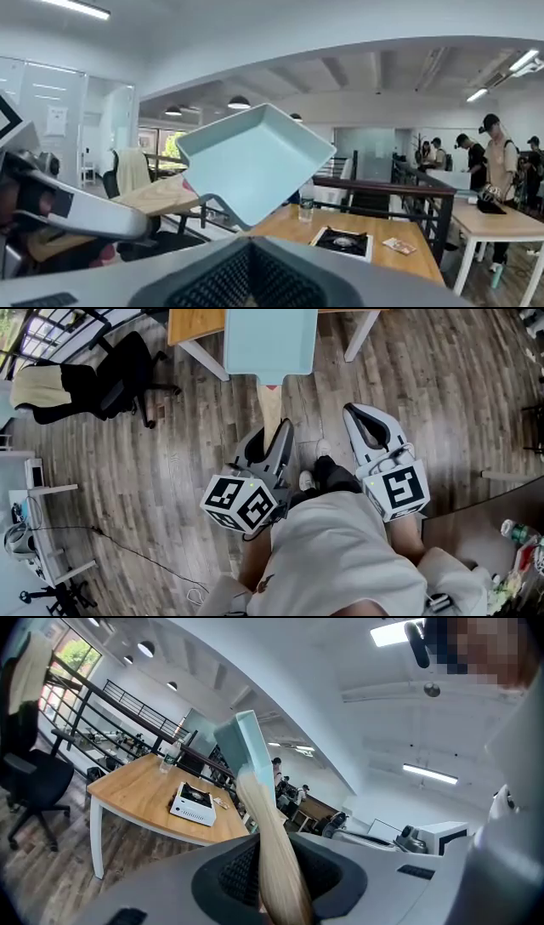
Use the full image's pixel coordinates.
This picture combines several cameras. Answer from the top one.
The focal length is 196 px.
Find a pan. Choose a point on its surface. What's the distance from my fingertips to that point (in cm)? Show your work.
Where the fingertips would meet: at (244, 229), depth: about 10.7 cm
Pan: at (253, 154), depth: about 31.1 cm
Forward = object depth - fingertip depth = 31.1 - 10.7 = 20.4 cm
Right of the fingertips: about 0.3 cm
Down from the fingertips: about -2.5 cm
Straight-line distance = sqrt(forward^2 + right^2 + down^2) = sqrt(20.4^2 + 0.3^2 + (-2.5)^2) = 20.6 cm
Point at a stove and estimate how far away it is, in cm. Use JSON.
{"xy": [344, 242], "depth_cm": 75.0}
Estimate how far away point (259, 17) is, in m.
2.08
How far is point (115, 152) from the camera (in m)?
1.21
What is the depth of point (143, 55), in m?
3.45
